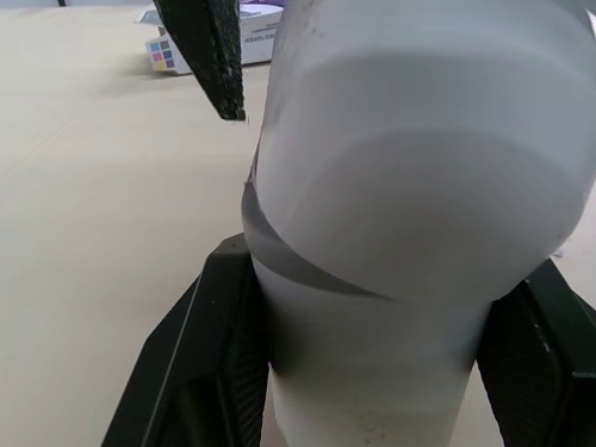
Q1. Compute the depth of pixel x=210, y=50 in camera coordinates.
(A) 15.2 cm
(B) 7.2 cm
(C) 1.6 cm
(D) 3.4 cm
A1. B

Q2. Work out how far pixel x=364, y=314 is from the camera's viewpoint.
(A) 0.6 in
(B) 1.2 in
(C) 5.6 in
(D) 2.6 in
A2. D

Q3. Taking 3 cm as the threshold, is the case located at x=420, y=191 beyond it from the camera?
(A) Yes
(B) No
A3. A

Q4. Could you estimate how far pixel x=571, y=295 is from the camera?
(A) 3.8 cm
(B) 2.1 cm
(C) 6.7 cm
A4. C

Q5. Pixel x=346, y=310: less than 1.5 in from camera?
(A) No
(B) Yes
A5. A

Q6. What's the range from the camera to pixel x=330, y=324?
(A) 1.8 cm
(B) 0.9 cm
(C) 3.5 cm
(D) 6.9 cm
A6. D

